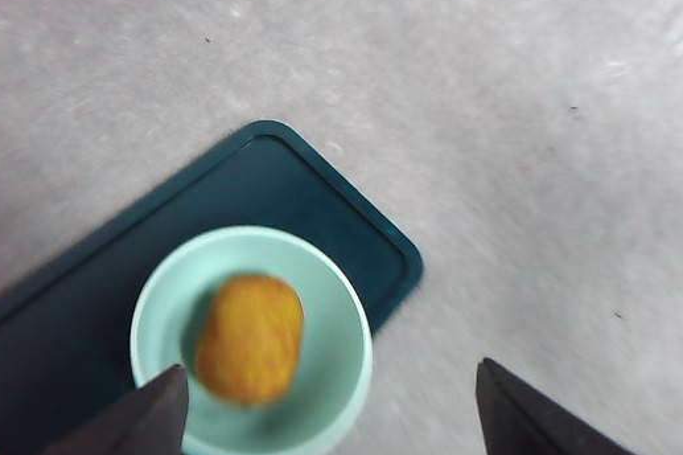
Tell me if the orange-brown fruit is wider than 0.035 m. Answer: Yes.
